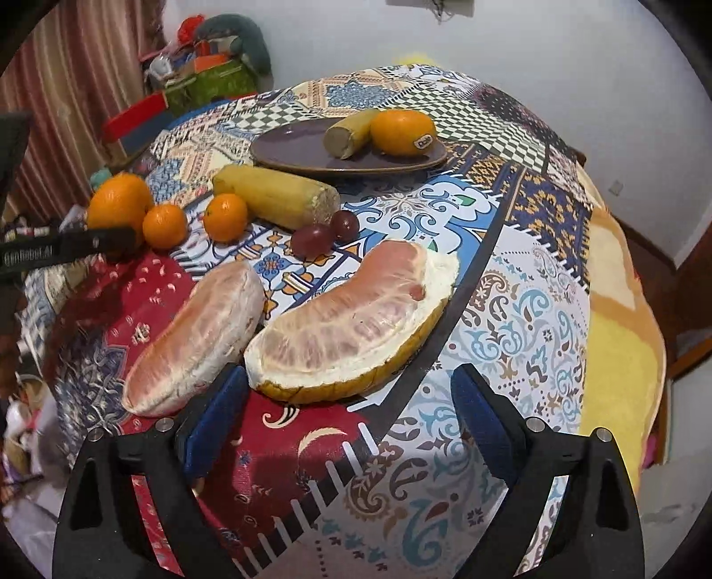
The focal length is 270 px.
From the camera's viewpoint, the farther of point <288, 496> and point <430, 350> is point <430, 350>.
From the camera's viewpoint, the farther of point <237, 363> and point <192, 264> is point <192, 264>.
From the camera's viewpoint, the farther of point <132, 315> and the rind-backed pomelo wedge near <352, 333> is point <132, 315>.
